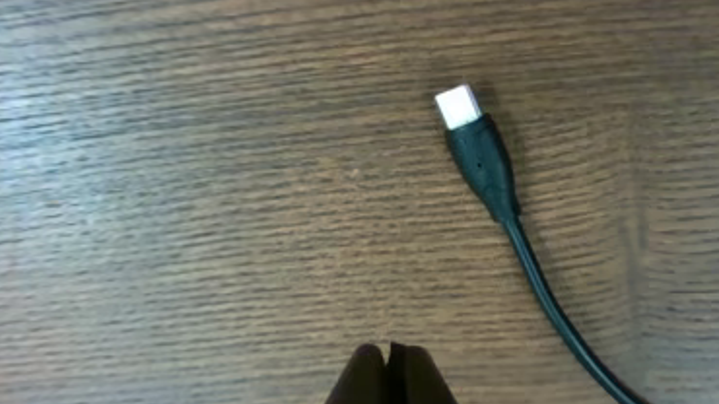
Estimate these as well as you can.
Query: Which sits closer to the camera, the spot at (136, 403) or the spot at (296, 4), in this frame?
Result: The spot at (296, 4)
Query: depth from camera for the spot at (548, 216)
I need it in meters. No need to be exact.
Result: Approx. 0.13m
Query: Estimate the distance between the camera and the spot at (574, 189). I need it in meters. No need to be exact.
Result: Approx. 0.13m
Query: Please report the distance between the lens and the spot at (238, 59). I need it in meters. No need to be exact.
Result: Approx. 0.13m
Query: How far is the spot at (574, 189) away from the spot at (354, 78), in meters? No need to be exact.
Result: Approx. 0.05m
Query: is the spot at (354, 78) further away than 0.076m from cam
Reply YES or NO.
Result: YES
